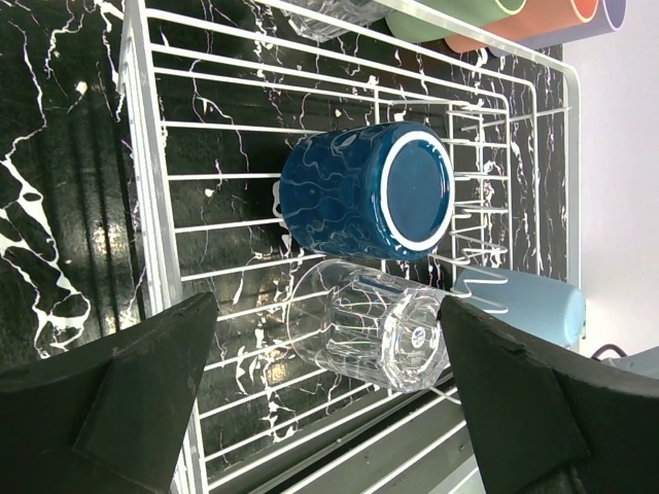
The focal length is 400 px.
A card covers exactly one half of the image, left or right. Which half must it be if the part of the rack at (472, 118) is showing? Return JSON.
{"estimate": "left"}
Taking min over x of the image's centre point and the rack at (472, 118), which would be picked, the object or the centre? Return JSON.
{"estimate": "the centre"}
